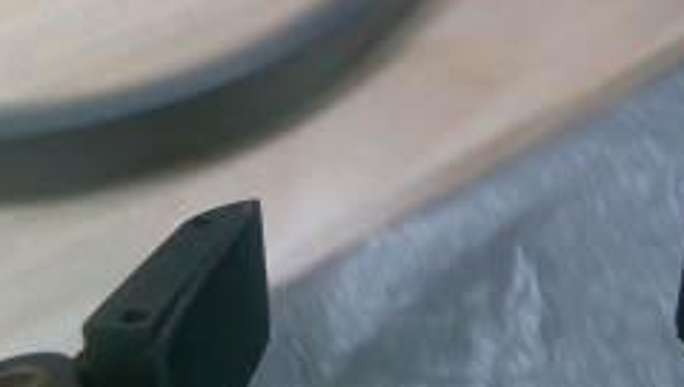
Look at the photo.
Query: Please give distance of the surface at (98, 159) from the surface at (98, 130). Tell me briefly.
Result: It comes to 0.8cm.
Query: How far back from the lens is the surface at (24, 190)? Tell me briefly.
Result: Estimated at 14.3cm.
Query: How far away does the surface at (253, 121) sit from the point where this was shot? Tell me briefly.
Result: Around 15.1cm.
Query: How long would a straight line from the surface at (370, 98) to the surface at (253, 121) be? Tell me briefly.
Result: I get 2.9cm.
Query: Please tell me the depth of the surface at (98, 130) as seen from the camera. Tell me briefly.
Result: Estimated at 13.7cm.
